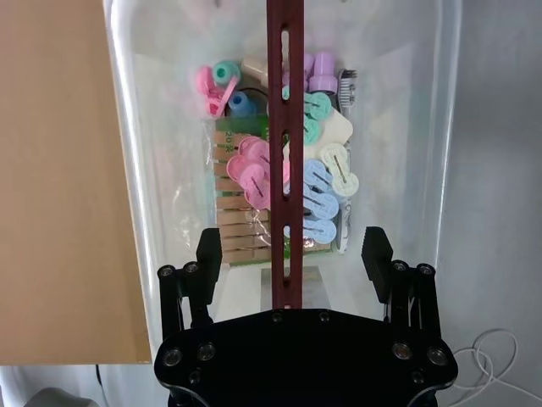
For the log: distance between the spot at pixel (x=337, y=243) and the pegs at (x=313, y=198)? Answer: 71 mm.
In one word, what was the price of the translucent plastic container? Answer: Unknown
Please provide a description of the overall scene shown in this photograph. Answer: The photograph looks down into a translucent plastic container holding a pile of small items, including wooden pegs and pastel-coloured plastic pieces. A black gripper occupies the lower part of the view, and a dark red slotted bar extends upward through the middle. A flat brown surface lies to the left, and a thin white cable rests on a grey surface at the lower right.
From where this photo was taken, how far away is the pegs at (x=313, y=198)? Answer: 320 mm.
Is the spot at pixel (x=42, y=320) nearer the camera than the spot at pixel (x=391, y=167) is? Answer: No.
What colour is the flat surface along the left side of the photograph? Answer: Light brown
